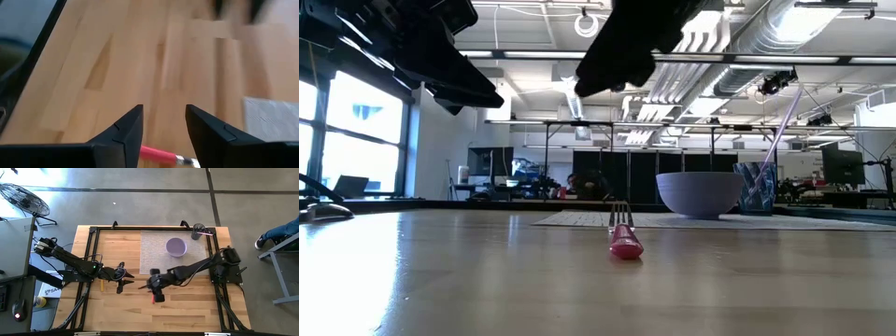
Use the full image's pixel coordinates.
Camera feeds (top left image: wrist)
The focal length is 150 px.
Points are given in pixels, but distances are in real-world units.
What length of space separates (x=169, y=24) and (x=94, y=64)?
0.542 ft

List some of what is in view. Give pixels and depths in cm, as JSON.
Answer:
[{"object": "pink handle", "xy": [156, 153], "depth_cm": 20.1}]

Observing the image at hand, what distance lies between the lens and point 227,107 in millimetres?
236

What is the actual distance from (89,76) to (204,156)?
0.239 metres

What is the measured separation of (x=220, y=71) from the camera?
0.261 m

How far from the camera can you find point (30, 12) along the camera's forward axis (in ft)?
1.099

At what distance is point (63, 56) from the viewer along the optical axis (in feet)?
0.935

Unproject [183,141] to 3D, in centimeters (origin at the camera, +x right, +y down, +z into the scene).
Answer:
(4.6, 8.3, 21.9)

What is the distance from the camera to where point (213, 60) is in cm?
27.0

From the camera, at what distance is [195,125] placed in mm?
87

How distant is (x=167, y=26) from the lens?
305 millimetres

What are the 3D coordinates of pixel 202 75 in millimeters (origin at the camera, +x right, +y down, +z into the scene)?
(86, -15, 259)

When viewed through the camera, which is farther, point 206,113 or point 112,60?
point 112,60

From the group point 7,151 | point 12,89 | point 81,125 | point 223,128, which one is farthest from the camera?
point 12,89

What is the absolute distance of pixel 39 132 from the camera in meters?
0.232

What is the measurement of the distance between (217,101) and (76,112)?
22.5 cm

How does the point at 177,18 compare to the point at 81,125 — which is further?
the point at 177,18

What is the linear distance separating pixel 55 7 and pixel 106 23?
133 mm
